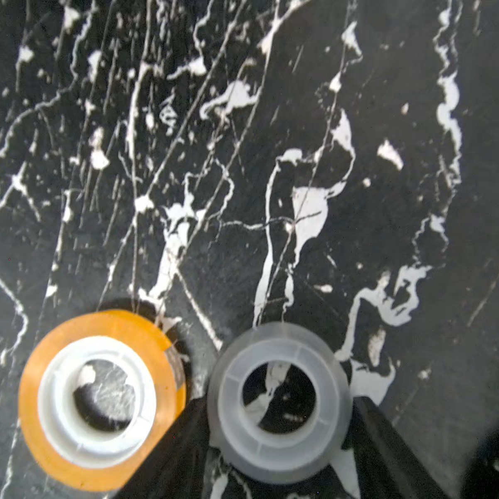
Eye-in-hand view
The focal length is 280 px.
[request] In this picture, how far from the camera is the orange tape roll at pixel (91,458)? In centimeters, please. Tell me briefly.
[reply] Looks like 9.4 centimeters.
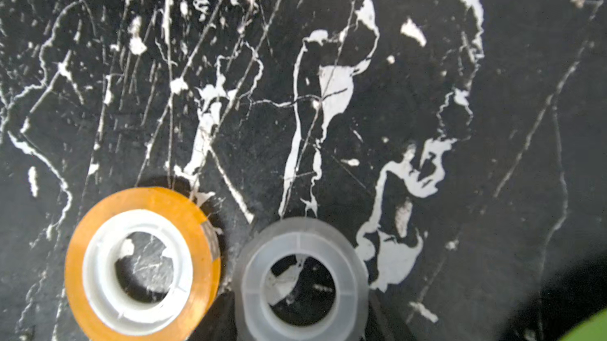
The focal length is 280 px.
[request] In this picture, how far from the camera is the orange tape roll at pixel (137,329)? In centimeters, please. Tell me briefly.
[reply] Looks like 9.7 centimeters.
